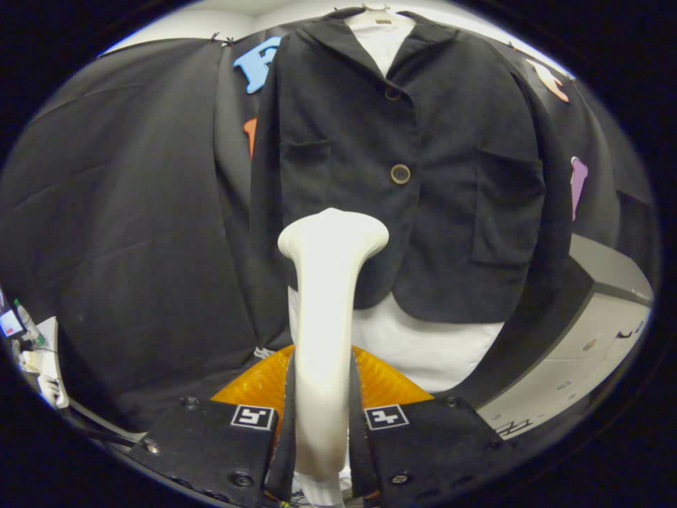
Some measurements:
Q1. What is the distance between the orange ribbed mat at column 390, row 384 and the point at column 386, row 396, measured point to point, in centimeters? A rough figure will do. Answer in JSON.
A1. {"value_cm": 1}

Q2. From the camera, how far is the point at column 300, row 108, in centimeters? A rough figure will do. Answer in JSON.
A2. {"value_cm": 24}

Q3. How far off is the point at column 517, row 293 from whoever took this picture, in centimeters? A rough figure will do. Answer in JSON.
A3. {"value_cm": 23}

